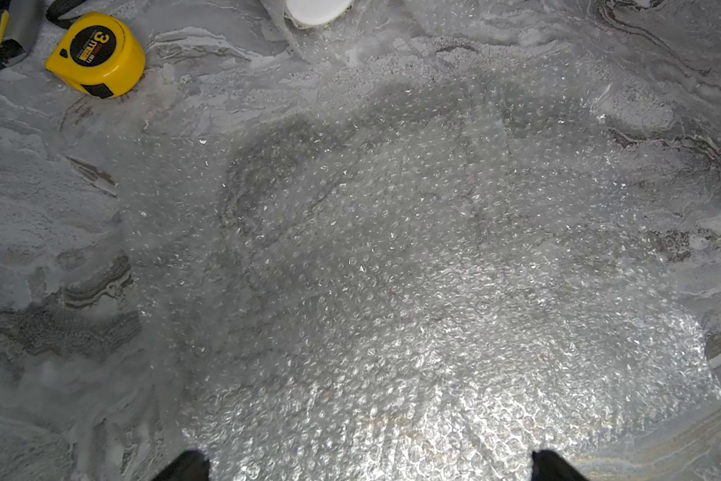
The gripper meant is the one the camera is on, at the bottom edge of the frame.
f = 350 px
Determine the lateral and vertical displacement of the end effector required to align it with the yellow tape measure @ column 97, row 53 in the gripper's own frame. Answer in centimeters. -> 21.0 cm to the left, 11.1 cm up
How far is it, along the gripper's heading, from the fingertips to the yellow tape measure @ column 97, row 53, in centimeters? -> about 24.9 cm
